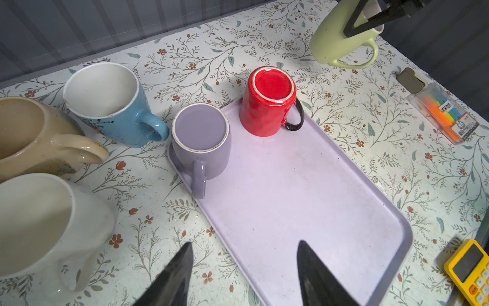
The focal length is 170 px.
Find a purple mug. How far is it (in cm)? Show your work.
Position in the image: (201, 131)
Edges: (192, 104), (213, 177)
Apparent size = sqrt((213 - 192)**2 + (177 - 104)**2) = 76 px
Physical size ~ 10.7 cm
Depth = focal length * physical size / apparent size = 170 * 10.7 / 76 = 23.9 cm
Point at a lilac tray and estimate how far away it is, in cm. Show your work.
Position in the image: (291, 191)
Edges: (237, 265), (350, 159)
Apparent size = sqrt((350 - 237)**2 + (265 - 159)**2) = 155 px
Physical size ~ 27.0 cm
Depth = focal length * physical size / apparent size = 170 * 27.0 / 155 = 29.6 cm
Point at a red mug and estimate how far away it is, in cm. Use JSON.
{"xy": [270, 92], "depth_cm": 27.0}
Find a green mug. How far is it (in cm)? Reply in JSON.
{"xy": [330, 46], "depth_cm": 32.3}
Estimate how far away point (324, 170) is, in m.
0.33
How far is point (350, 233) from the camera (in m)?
0.29
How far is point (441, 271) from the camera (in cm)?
28.6
